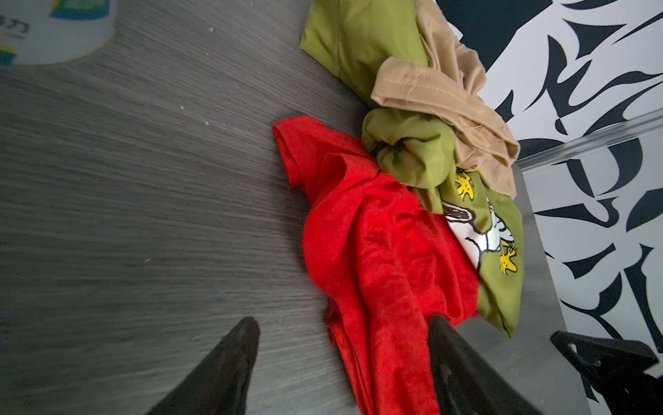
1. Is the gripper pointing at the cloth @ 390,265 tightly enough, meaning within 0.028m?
no
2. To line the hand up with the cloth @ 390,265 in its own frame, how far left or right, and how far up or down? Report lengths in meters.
0.039m right, 0.031m down
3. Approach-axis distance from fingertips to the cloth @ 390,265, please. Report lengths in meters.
0.071m
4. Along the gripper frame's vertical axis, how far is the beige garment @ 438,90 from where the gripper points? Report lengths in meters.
0.078m up
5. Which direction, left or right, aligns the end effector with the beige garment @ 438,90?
right
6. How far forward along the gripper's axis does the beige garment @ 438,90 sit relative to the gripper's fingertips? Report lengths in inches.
4.6in
